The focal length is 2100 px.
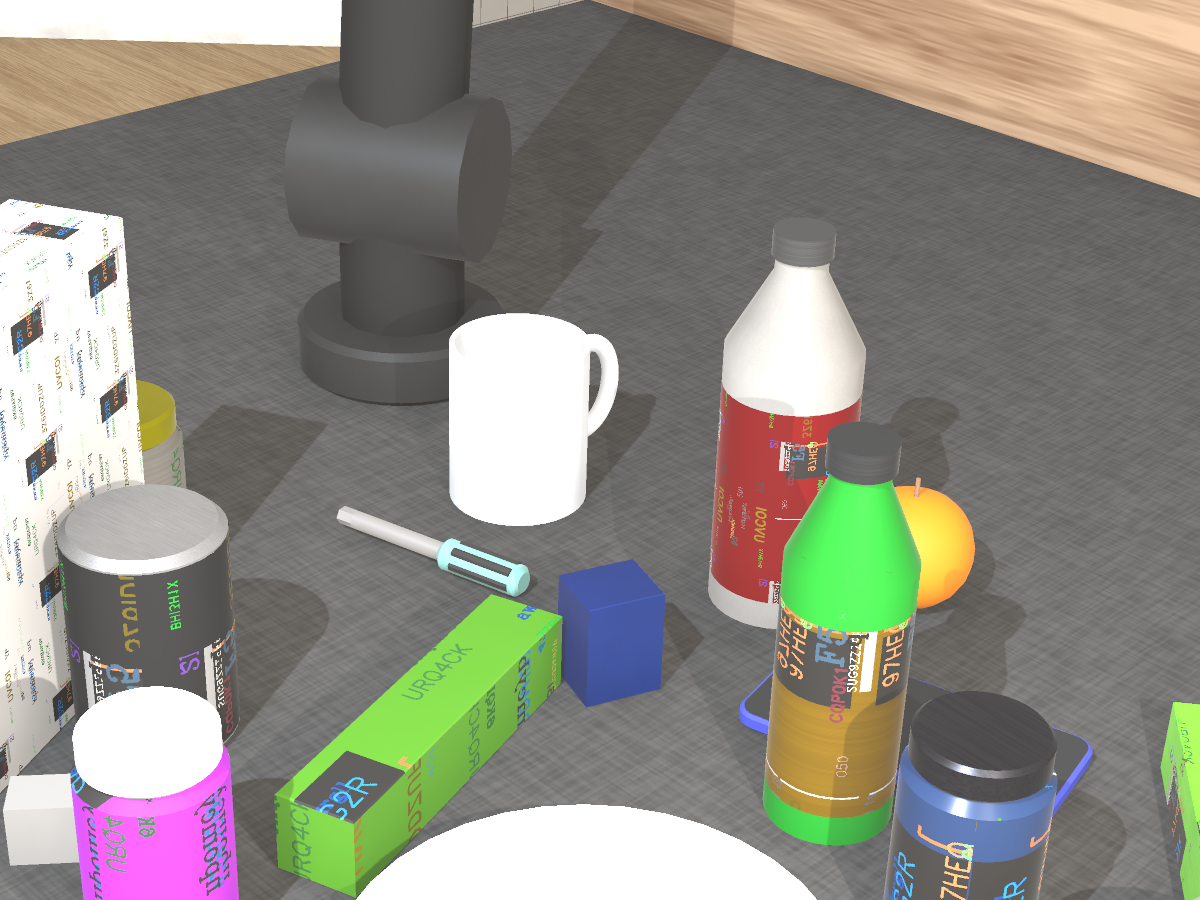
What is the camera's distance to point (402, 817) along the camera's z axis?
0.89 m

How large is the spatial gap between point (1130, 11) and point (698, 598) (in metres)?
0.75

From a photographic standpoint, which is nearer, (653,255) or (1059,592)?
(1059,592)

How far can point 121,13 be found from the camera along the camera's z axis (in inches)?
154.92

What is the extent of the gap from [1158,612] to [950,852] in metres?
0.33

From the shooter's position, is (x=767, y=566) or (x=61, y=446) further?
(x=767, y=566)

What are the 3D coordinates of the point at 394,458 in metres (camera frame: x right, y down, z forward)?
(-0.118, 0.005, 1.205)

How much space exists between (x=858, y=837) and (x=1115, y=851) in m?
0.11

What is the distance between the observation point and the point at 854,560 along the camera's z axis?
0.85 m

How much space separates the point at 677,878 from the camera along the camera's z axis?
34.34 inches

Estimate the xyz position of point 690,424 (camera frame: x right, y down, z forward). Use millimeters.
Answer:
(54, -15, 1253)

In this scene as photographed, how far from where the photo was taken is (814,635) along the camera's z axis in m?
0.86

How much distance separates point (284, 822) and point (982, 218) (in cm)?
86.7

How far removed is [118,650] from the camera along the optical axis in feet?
2.98

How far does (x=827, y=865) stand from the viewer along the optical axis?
0.90 metres

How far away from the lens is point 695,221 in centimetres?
153.6

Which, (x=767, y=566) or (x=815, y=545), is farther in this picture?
(x=767, y=566)

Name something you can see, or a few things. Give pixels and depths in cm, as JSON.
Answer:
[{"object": "jar", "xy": [153, 799], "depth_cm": 78.2}, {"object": "can", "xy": [149, 597], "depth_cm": 89.5}]
